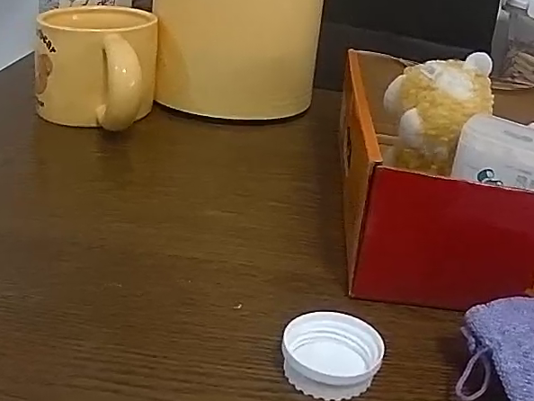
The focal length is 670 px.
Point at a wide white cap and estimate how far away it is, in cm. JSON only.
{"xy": [331, 350], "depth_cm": 26.5}
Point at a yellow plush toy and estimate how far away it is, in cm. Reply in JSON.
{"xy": [436, 98], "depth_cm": 34.1}
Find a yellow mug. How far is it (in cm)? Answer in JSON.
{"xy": [96, 57], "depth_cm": 45.1}
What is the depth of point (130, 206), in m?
0.387
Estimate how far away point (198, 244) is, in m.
0.357
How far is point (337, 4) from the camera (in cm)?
61.3
